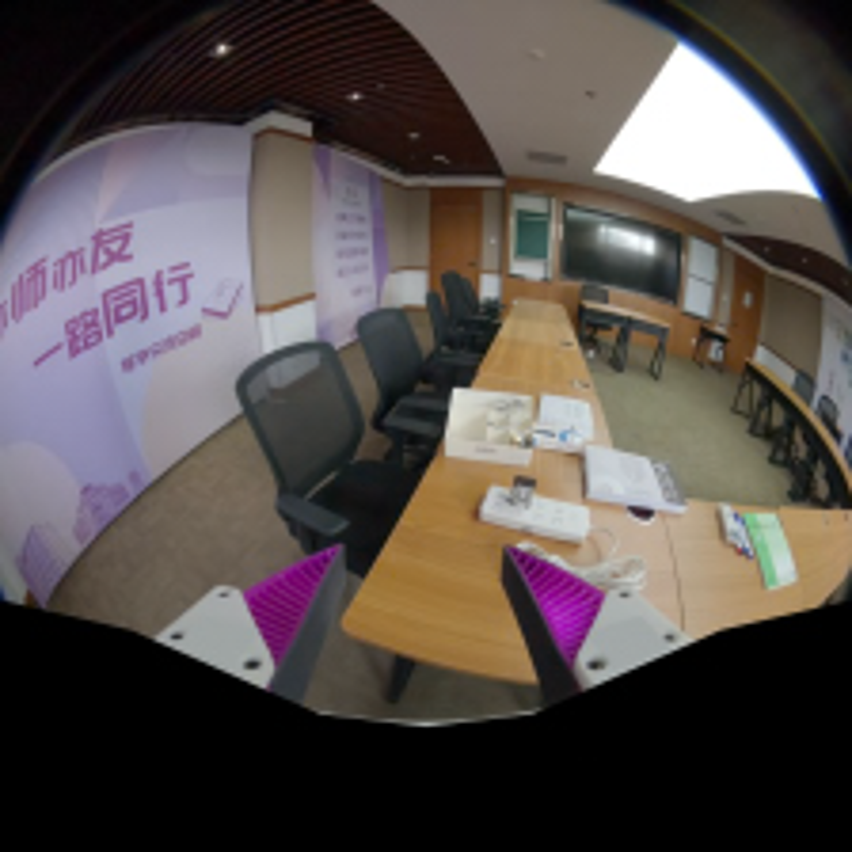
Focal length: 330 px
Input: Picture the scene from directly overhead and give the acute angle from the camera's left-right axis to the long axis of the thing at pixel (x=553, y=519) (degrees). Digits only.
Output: 20
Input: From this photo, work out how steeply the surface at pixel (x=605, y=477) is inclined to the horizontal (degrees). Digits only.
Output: 1
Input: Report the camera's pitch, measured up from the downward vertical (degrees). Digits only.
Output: 59
